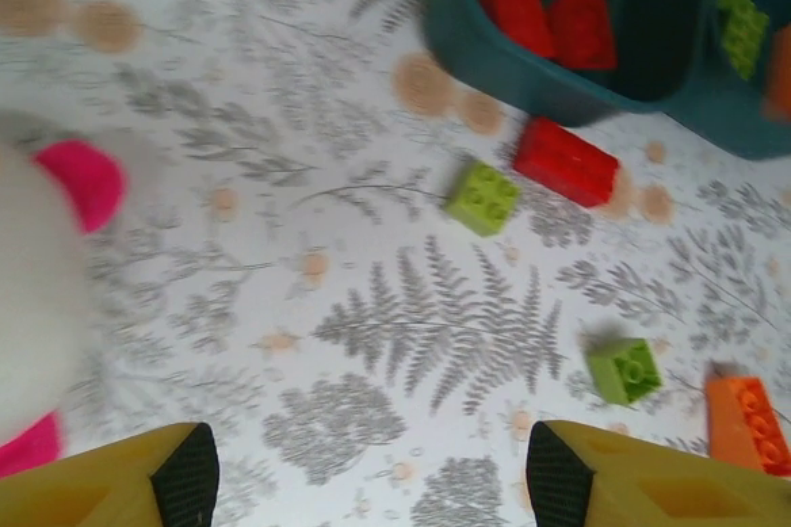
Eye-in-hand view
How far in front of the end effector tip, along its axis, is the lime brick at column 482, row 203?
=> 21.3 cm.
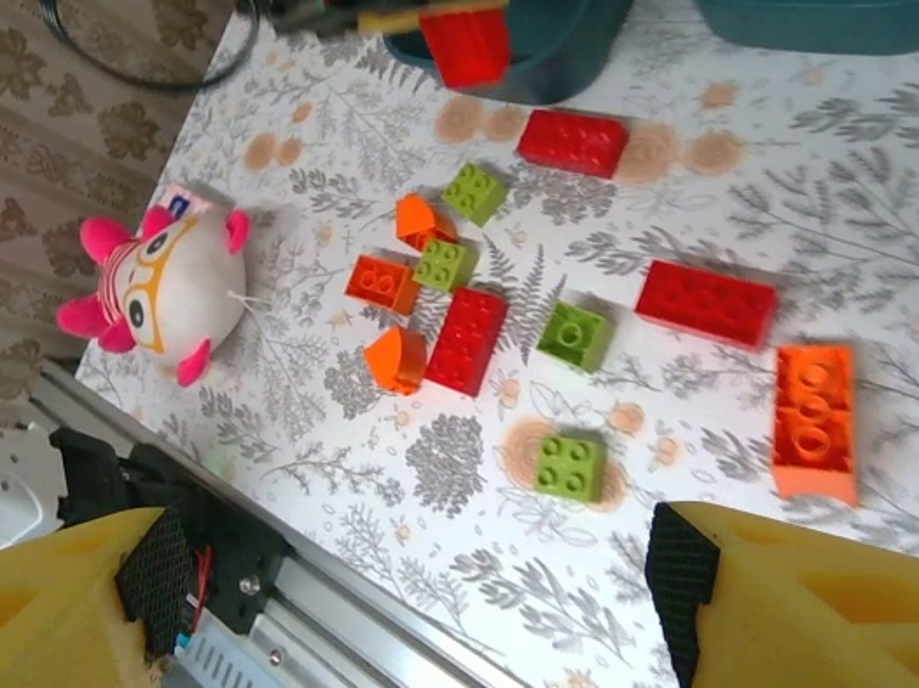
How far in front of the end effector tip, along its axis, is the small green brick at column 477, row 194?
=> 36.7 cm.
